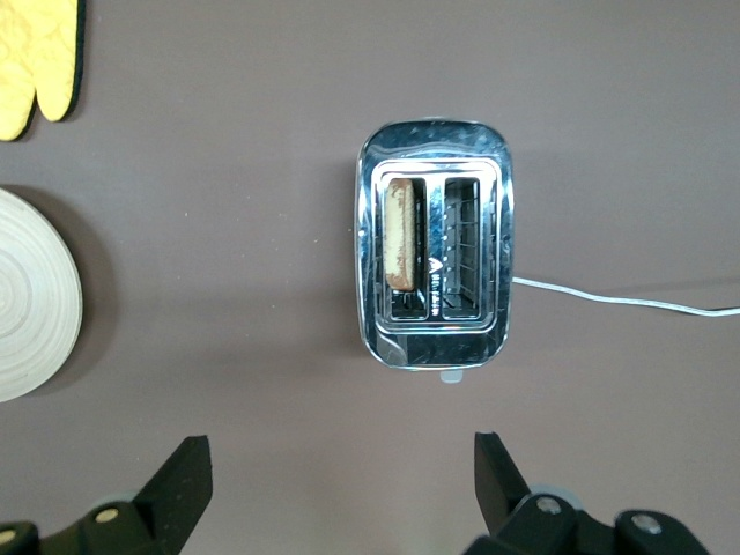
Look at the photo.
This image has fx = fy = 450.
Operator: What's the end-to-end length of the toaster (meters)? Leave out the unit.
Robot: 0.244
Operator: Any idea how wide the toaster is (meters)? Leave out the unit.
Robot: 0.153
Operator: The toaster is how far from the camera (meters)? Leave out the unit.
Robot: 0.430
